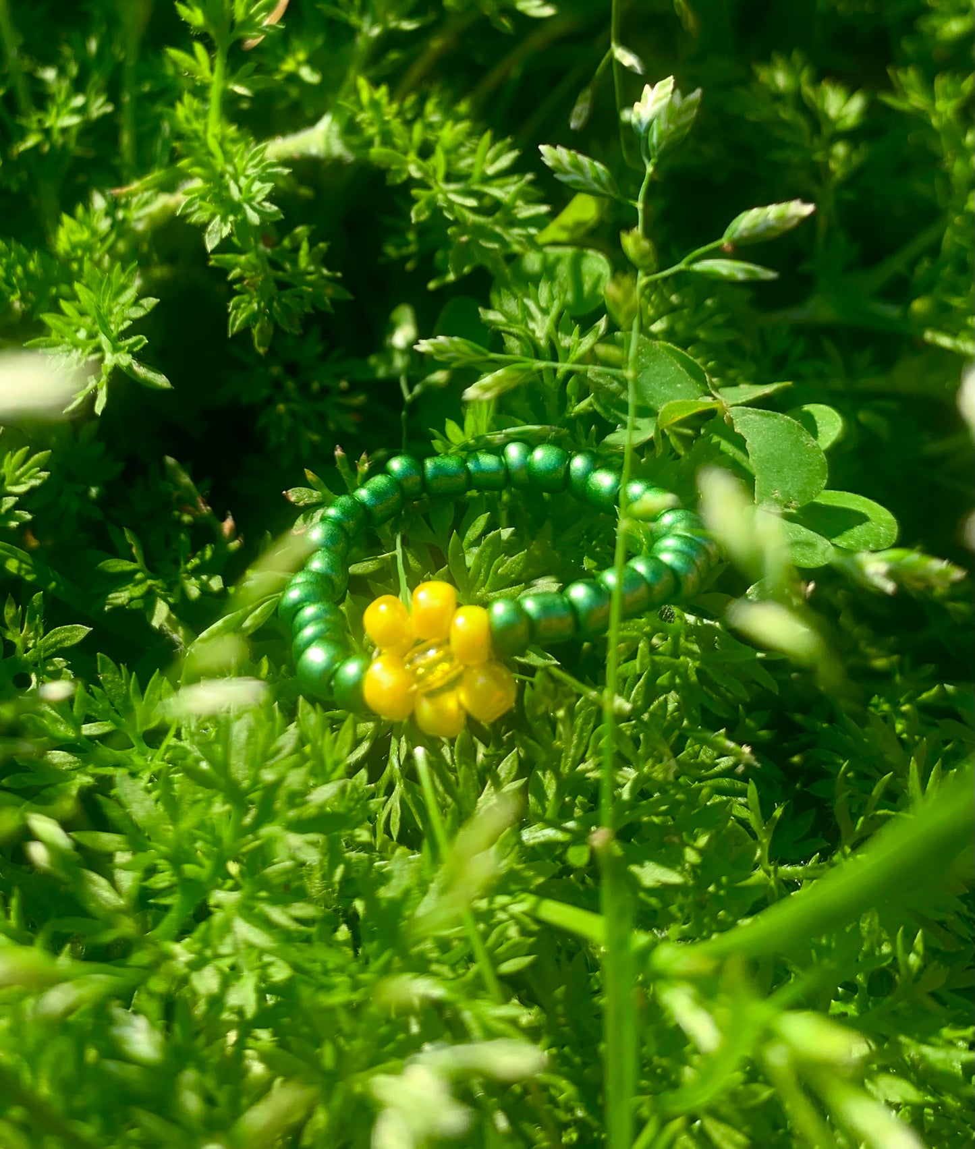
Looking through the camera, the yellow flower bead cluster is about 8 centimeters away.
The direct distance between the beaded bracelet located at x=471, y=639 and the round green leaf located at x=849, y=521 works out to 2 centimeters.
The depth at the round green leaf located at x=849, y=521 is 9 centimeters.
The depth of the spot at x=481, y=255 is 9 centimeters.
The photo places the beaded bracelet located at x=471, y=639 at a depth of 8 centimeters.
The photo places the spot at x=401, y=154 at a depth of 9 centimeters.
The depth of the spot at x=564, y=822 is 7 centimeters.
